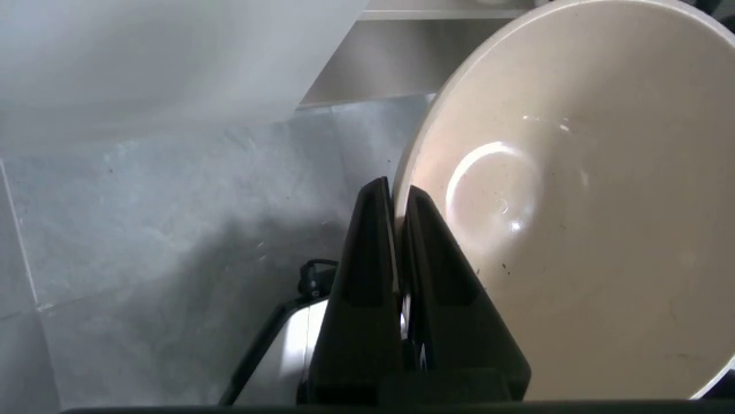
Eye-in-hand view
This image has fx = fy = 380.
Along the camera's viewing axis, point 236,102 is 48.3 cm out.
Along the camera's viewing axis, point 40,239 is 60.4 cm out.
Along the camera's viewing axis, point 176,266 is 67.8 cm out.
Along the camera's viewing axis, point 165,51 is 30.5 cm out.
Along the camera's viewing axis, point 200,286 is 69.2 cm out.
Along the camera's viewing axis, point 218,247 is 70.7 cm out.
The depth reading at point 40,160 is 60.4 cm.
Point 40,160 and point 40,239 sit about 13.0 cm from each other.
